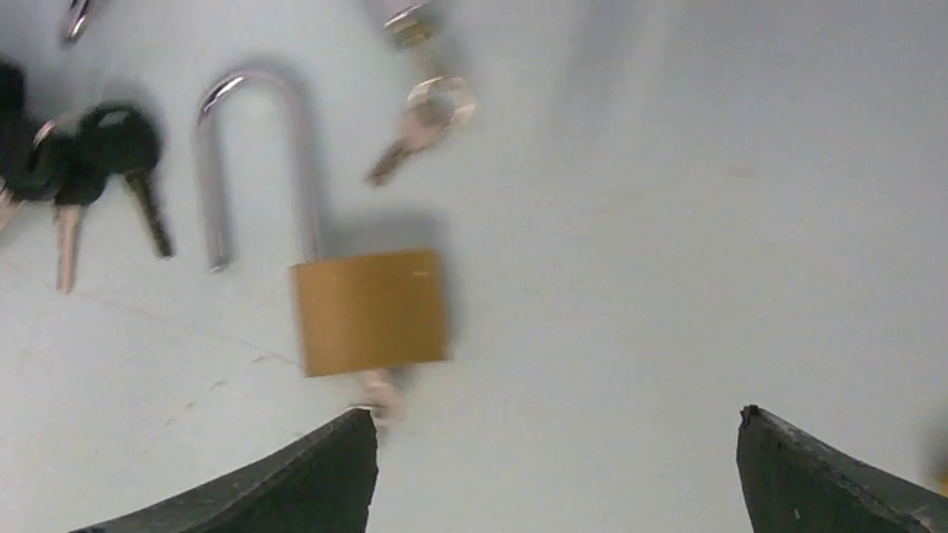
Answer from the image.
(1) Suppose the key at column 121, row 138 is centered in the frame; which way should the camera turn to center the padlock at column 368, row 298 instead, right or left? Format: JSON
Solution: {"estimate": "right"}
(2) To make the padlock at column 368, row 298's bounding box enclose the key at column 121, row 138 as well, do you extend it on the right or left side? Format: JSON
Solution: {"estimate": "left"}
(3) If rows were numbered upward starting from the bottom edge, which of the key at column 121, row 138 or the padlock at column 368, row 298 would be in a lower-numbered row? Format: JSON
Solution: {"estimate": "the padlock"}
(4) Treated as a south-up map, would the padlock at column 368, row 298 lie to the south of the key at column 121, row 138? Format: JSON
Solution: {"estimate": "no"}
